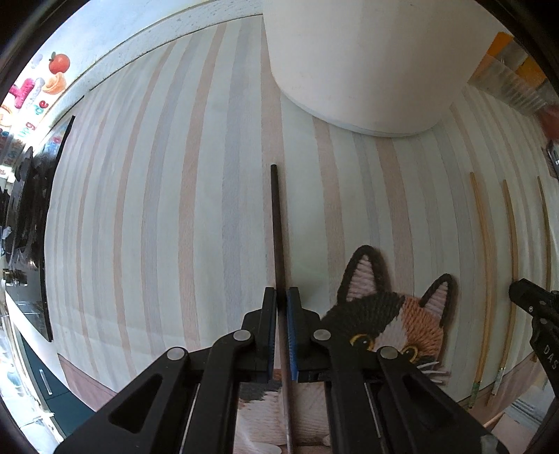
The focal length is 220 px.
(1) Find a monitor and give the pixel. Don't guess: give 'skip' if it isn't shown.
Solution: skip
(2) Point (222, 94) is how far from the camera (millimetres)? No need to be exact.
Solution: 153 mm
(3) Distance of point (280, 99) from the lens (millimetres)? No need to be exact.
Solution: 145 mm
